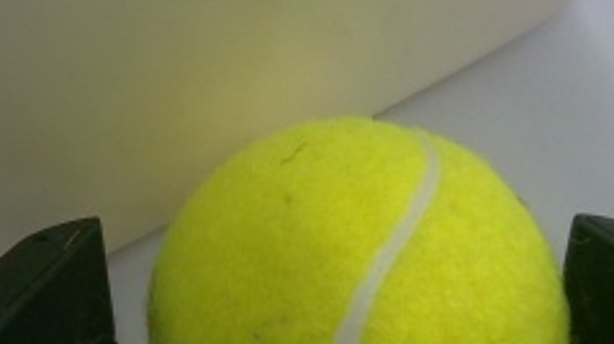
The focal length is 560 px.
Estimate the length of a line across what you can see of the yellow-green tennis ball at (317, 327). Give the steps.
Real span ≈ 6.2 cm
Edges: (150, 327), (566, 327)
Span in pixels = 566 − 150 = 416 px
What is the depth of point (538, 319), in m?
0.078
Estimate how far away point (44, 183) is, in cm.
9.1
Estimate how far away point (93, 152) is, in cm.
9.2
